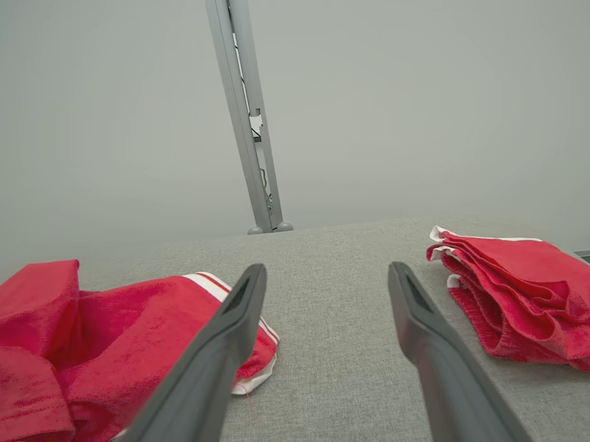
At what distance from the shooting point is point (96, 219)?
0.753 metres

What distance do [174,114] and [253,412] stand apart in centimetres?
60.7

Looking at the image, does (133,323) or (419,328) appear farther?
(133,323)

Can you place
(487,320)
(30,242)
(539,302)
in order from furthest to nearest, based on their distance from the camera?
(30,242) → (487,320) → (539,302)

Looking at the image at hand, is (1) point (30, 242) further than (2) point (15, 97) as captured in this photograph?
Yes

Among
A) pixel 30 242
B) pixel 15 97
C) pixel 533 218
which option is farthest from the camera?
pixel 30 242

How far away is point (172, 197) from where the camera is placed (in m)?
0.726

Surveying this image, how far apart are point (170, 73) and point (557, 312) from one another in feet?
2.251

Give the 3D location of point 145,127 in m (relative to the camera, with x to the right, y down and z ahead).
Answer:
(-0.302, -0.189, 0.661)

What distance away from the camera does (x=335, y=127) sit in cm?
65.3

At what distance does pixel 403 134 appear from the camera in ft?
2.137

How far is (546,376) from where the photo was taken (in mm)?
184

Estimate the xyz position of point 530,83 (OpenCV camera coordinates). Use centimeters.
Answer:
(47.4, -28.1, 58.7)

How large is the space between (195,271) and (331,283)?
0.163 metres

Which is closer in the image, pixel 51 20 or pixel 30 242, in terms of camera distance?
pixel 51 20

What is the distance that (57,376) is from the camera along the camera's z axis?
0.593 ft

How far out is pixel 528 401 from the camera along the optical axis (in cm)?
17.1

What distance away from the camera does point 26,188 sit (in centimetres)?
72.2

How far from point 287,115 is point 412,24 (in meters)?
0.286

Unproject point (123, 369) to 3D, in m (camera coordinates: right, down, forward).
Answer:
(-0.106, 0.092, 0.189)

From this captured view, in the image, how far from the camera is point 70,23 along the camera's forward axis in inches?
22.99

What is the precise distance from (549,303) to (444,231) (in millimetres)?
112

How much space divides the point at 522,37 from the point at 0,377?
0.833 metres
